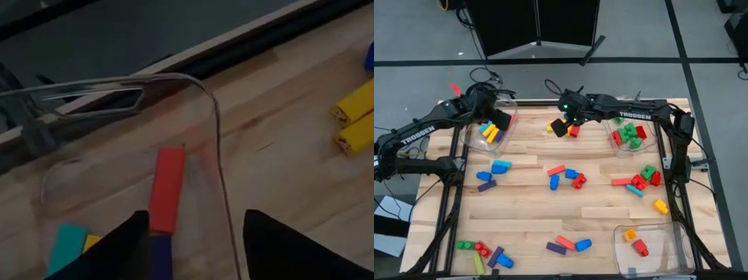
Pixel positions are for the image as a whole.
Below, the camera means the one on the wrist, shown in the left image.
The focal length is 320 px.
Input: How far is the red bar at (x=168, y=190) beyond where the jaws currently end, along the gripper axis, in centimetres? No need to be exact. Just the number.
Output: 16
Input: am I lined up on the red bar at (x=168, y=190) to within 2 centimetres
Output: no
